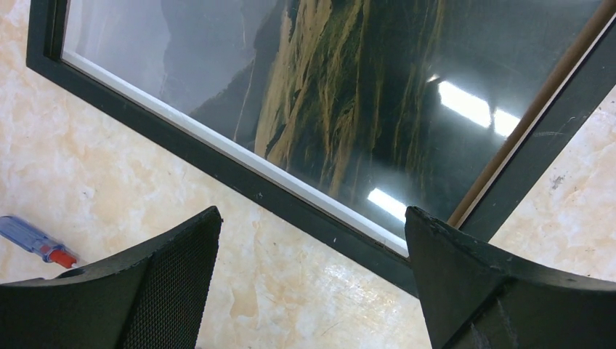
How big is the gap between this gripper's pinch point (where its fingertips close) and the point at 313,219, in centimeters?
12.4

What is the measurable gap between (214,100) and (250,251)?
0.473ft

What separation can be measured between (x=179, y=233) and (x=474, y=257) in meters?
0.093

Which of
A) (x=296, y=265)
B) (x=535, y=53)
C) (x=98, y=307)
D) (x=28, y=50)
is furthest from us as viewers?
(x=28, y=50)

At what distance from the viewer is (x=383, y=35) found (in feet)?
0.821

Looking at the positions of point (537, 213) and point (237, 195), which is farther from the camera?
point (237, 195)

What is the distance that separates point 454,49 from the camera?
240mm

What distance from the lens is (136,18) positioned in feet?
0.975

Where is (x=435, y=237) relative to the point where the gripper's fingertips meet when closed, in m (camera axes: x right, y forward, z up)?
(0.044, -0.036, -0.003)

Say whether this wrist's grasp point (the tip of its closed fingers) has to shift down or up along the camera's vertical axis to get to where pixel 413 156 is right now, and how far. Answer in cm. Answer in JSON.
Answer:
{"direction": "up", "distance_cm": 3.4}

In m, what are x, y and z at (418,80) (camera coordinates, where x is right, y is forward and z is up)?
(0.083, 0.248, 0.074)

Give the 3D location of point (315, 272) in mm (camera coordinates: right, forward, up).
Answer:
(2, 282, -88)

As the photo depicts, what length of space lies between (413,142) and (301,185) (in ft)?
0.332

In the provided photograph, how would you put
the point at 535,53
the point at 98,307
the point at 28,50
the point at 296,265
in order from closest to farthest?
1. the point at 98,307
2. the point at 535,53
3. the point at 296,265
4. the point at 28,50

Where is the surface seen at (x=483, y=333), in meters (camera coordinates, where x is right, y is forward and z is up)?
(0.045, 0.082, -0.042)

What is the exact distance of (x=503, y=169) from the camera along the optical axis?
0.786ft

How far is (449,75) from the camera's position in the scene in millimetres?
242

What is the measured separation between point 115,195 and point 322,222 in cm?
22.0

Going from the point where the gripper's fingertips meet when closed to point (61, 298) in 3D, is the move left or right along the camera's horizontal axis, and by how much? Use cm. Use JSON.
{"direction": "left", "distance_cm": 4.3}

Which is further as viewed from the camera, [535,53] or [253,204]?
[253,204]

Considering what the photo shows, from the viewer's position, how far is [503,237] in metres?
0.245

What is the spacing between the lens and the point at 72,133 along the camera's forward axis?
327 mm

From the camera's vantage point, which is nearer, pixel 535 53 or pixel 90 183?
pixel 535 53

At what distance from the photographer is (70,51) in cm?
31.8

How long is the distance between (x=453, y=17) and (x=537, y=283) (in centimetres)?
23.3

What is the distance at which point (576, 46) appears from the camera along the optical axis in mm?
222

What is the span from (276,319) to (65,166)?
0.904ft
